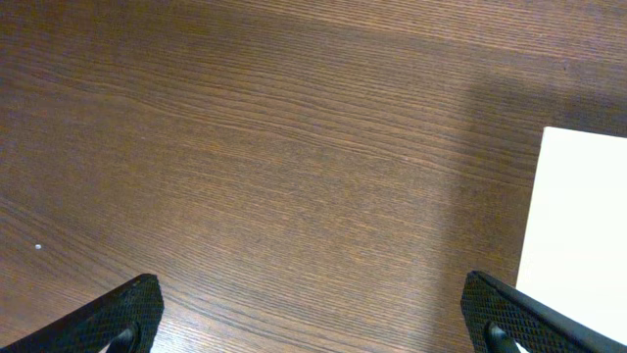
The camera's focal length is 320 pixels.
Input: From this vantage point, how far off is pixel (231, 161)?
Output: 27.8 cm
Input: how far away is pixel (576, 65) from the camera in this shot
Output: 24.0 cm
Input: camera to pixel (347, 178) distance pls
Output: 26.1 cm
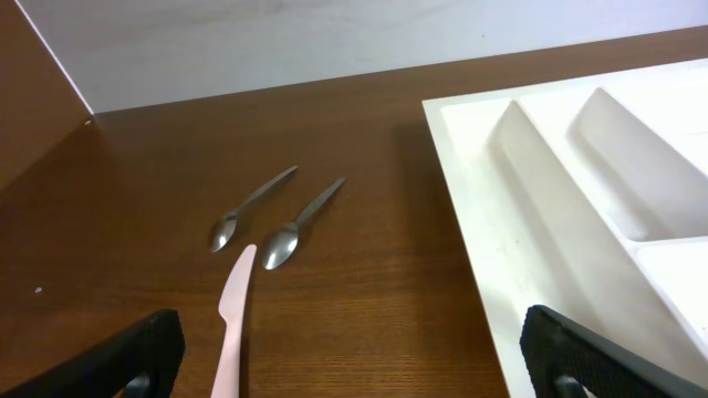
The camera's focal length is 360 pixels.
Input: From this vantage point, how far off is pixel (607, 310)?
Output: 22.8 cm
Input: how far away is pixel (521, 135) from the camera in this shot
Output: 34.4 cm
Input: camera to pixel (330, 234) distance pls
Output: 32.9 cm
